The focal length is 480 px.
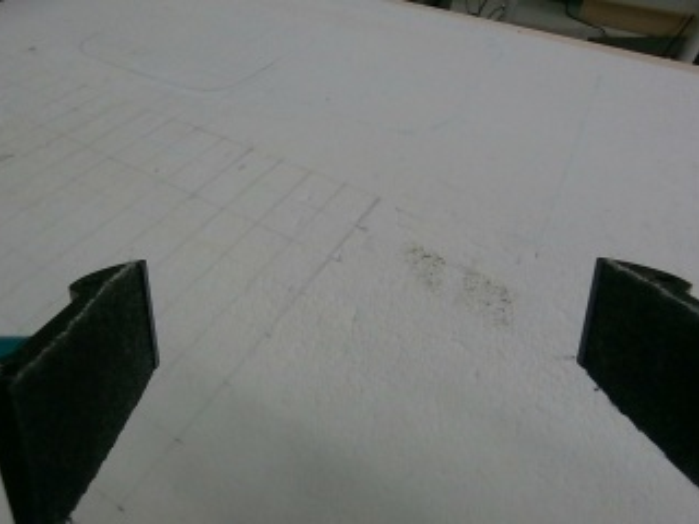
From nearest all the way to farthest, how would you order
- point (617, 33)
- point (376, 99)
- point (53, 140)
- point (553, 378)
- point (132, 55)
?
point (553, 378)
point (53, 140)
point (376, 99)
point (132, 55)
point (617, 33)

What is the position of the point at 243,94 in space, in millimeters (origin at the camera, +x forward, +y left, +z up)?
(300, 68, 107)

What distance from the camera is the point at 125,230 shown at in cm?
20.7

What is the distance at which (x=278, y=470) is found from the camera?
141 mm

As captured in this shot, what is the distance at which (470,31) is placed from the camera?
0.396m

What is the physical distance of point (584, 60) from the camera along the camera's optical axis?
1.207 ft

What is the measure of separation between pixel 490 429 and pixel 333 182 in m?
0.138

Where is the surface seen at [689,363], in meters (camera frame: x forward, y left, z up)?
(0.075, -0.051, -0.015)

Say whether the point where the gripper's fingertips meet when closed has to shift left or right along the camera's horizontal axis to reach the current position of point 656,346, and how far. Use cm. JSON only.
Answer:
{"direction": "right", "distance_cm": 4.9}

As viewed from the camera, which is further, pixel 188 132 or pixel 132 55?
pixel 132 55

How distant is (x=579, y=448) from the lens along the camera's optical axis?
6.10 inches

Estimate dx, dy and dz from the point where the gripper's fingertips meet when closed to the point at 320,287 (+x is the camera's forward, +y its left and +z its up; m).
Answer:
(0.080, 0.013, -0.004)

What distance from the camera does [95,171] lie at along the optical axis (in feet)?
0.773

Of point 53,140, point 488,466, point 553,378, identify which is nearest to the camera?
point 488,466

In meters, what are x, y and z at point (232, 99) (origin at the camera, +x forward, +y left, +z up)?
(0.295, 0.074, 0.103)

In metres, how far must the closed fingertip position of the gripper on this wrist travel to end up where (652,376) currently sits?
0.059

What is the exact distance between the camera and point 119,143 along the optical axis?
25.4 cm

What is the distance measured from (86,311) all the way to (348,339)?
0.385ft

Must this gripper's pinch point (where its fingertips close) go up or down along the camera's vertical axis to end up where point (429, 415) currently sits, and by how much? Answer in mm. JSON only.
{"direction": "down", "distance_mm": 44}

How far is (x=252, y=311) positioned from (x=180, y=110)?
16.4cm

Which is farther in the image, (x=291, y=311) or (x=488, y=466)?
(x=291, y=311)

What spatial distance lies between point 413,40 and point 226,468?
34.5 cm

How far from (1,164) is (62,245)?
3.16 inches

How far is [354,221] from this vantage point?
222 mm

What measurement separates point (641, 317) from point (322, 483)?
0.321 feet

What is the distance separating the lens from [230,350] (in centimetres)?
16.9

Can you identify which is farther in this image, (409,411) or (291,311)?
(291,311)
